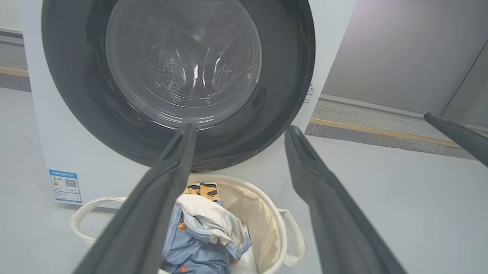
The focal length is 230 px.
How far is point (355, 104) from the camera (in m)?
1.512
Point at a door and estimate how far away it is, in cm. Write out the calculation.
Position in the image: (69, 62)
Edge pixels: (46, 59), (314, 59)
Span in pixels = 314 − 46 = 268 px
Physical span ≈ 47.5 cm
Distance from the camera = focal length × physical span / span in pixels = 230 × 47.5 / 268 = 40.8 cm
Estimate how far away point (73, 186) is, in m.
0.579
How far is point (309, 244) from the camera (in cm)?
66.7
